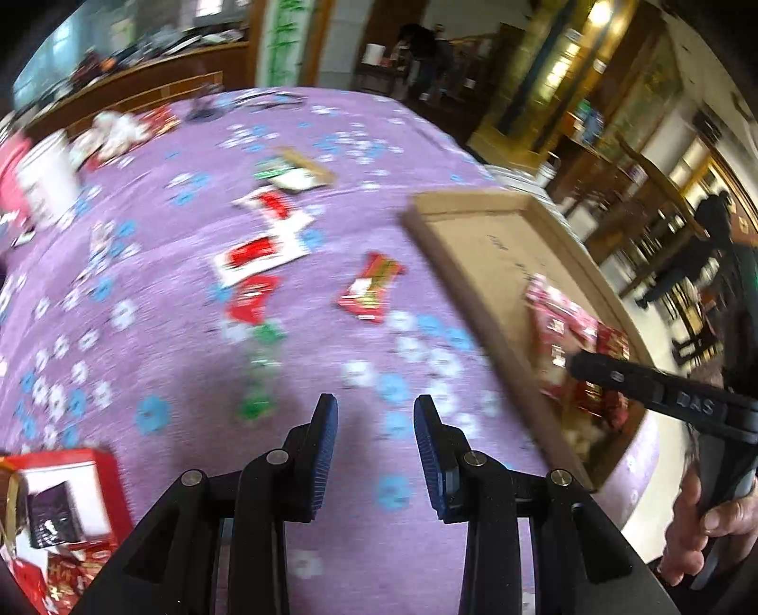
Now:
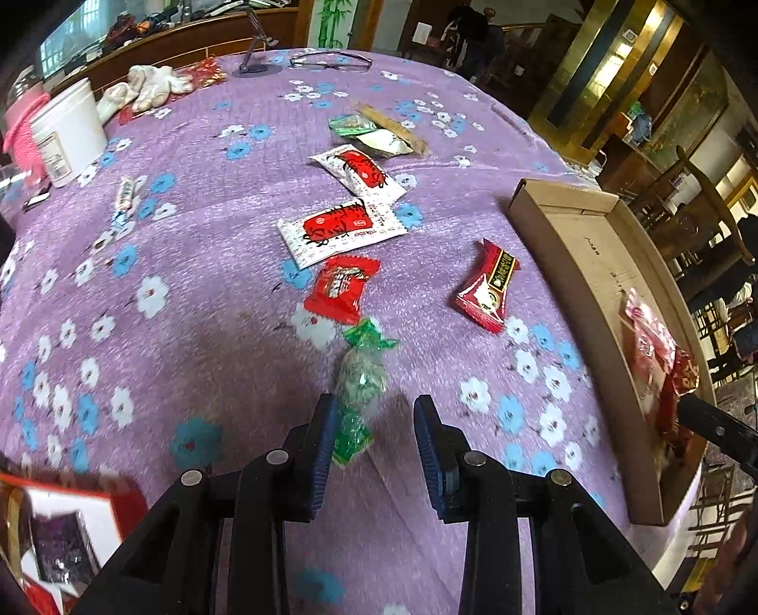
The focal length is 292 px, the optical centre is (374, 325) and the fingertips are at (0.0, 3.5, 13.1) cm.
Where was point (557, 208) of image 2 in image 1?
[460, 213]
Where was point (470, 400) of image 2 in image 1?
[353, 377]
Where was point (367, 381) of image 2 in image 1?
[265, 363]
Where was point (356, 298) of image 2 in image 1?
[262, 307]
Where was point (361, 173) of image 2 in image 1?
[273, 210]
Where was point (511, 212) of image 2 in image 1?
[408, 224]
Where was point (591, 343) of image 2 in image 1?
[481, 326]
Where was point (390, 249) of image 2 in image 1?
[293, 267]
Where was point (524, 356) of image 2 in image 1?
[407, 342]
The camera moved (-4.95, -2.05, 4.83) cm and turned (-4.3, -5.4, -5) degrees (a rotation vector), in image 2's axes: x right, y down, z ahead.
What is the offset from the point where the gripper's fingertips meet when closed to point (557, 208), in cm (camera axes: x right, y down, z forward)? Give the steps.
Same point in image 1: (460, 213)
Lens distortion: too large to triangulate
Estimated depth ~ 23.4 cm
Right of the camera ~ 18.5 cm
Down from the camera ~ -11.9 cm
From the fingertips = (right, down, depth) - fingertips = (18.5, -11.9, 23.4) - (0.0, 3.5, 13.1) = (18.5, -15.4, 10.3) cm
Between the fingers? no
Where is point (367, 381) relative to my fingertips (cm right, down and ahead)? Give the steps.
Same point in image 1: (265, 363)
Lens distortion: too large to triangulate
Estimated depth ~ 12.9 cm
Right of the camera = (x - centre x) * depth / focal length = (367 - 374) * 12.9 / 292 = -0.3 cm
Down from the camera = (y - centre y) * depth / focal length = (381 - 325) * 12.9 / 292 = 2.5 cm
From the fingertips = (right, down, depth) - fingertips = (-0.3, 2.5, 12.9) - (0.0, 3.5, 13.1) = (-0.3, -1.0, -0.2) cm
Between the fingers? yes
